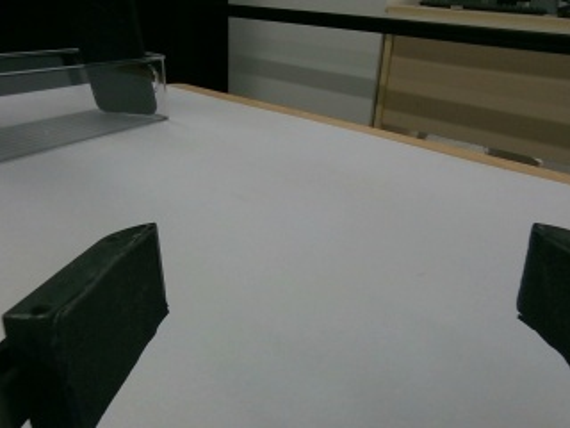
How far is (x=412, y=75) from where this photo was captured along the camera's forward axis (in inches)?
54.50

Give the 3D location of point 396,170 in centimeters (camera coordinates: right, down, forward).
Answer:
(10.7, -4.2, 36.6)

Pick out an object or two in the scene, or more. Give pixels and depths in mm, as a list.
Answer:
- case (120, 84): 418 mm
- tray (16, 134): 357 mm

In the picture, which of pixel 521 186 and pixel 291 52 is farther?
pixel 291 52

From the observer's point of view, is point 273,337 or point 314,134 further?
point 314,134

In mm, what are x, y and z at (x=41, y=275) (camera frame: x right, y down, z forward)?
(-137, 35, 223)

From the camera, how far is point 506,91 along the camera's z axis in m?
1.215

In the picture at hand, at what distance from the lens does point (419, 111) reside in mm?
1417

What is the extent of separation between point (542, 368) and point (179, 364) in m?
0.166

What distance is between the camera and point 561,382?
0.165 metres

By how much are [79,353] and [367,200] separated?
27.1 cm

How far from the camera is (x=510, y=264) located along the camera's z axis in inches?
9.48

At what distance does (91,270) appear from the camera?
0.070 meters

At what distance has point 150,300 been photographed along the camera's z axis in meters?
0.086

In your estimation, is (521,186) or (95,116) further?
(95,116)

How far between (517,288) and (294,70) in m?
1.564

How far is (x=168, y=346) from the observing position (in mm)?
182

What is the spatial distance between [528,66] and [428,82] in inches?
12.39
